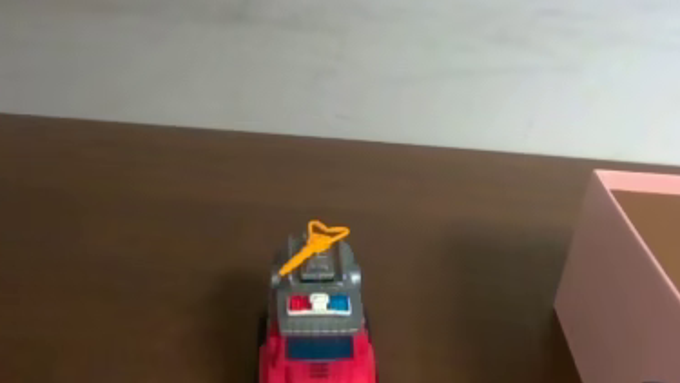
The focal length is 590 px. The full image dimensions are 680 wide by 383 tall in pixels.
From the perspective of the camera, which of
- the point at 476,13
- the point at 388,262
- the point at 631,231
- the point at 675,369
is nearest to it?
the point at 675,369

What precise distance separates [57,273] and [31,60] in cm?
33.2

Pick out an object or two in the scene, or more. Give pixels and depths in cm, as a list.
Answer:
- red toy truck (320,345): 27.7 cm
- pale wall (369,9): 57.7 cm

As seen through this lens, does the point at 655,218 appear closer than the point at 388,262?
Yes

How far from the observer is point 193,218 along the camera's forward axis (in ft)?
1.577

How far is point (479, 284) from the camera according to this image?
41.6cm

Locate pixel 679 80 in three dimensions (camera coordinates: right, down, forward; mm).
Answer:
(336, -109, 576)

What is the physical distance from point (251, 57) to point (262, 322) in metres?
0.336

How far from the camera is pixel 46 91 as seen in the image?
0.653m

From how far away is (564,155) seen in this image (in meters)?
0.624

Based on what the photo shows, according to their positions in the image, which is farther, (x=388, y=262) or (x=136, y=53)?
(x=136, y=53)

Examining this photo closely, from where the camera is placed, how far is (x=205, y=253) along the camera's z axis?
1.431 feet

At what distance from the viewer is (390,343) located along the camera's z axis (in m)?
0.357

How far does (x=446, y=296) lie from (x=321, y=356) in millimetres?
146

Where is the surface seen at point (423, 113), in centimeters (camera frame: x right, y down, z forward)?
(8.8, -8.1, 62.0)

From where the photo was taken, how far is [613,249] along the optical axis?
319 millimetres

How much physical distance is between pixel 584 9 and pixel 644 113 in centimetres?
12.7

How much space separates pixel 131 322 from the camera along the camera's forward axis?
1.199ft
